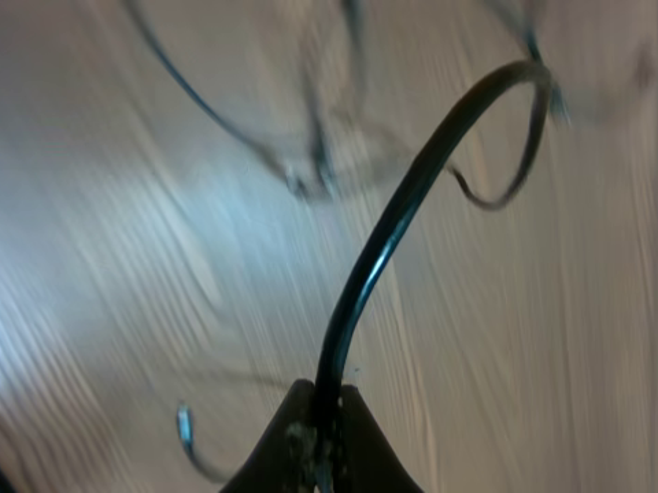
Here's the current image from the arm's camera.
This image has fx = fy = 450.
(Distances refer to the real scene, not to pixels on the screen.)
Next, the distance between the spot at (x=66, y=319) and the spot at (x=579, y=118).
~530 millimetres
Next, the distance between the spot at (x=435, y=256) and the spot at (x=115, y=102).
~315 millimetres
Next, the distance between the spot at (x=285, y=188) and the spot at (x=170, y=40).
~137 millimetres
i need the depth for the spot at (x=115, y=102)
~310 millimetres
